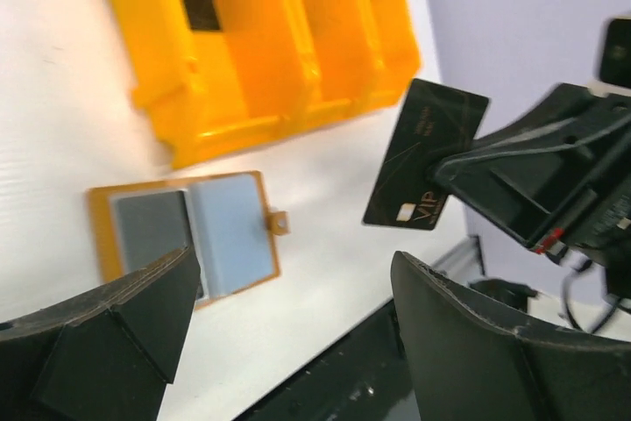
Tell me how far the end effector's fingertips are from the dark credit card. I estimate 10.7 centimeters.
